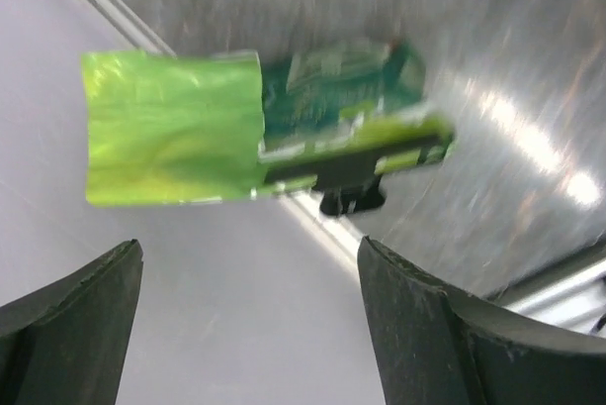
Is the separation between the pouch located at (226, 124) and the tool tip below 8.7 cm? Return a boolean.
False
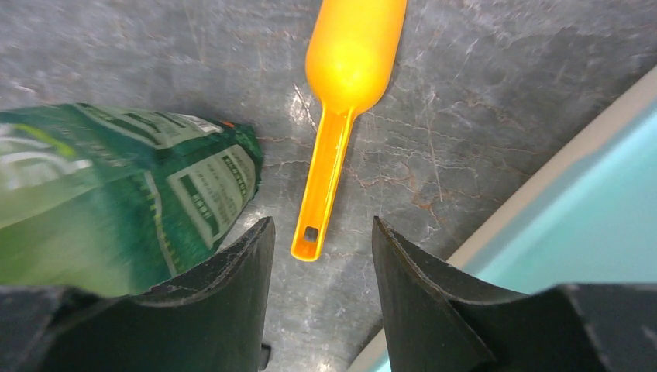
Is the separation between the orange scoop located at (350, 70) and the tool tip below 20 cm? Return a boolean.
True
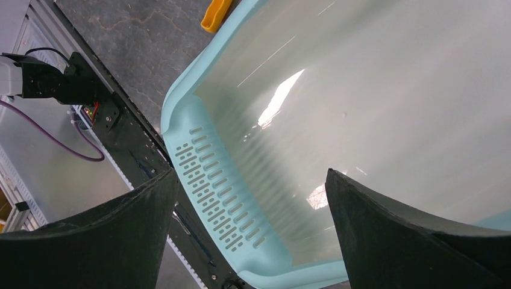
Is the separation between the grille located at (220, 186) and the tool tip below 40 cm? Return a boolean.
True
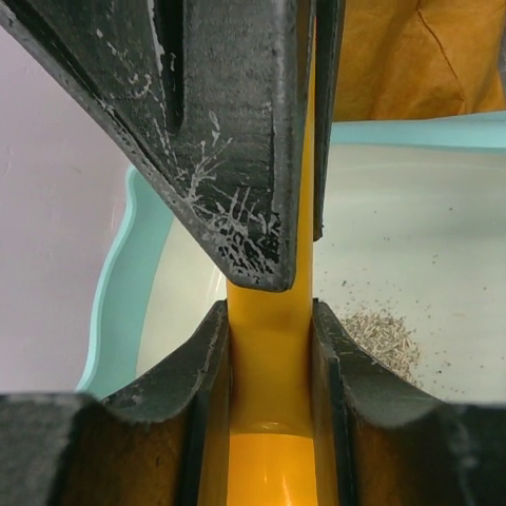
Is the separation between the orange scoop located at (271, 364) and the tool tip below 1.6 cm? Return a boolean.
False
